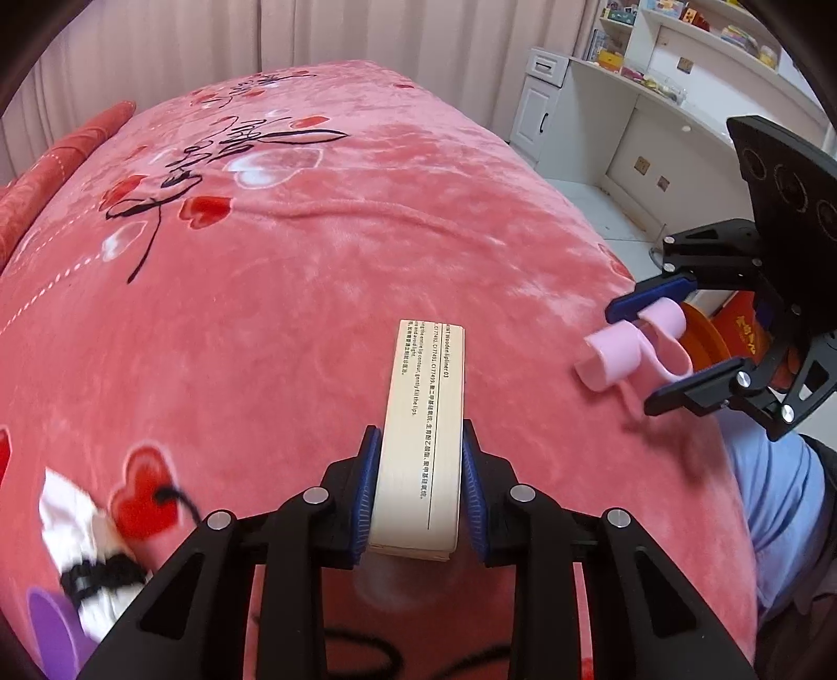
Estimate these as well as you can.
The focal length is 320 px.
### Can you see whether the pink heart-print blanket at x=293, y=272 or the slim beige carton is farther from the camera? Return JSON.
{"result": "pink heart-print blanket"}

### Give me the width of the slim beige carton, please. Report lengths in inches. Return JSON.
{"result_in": 1.0}

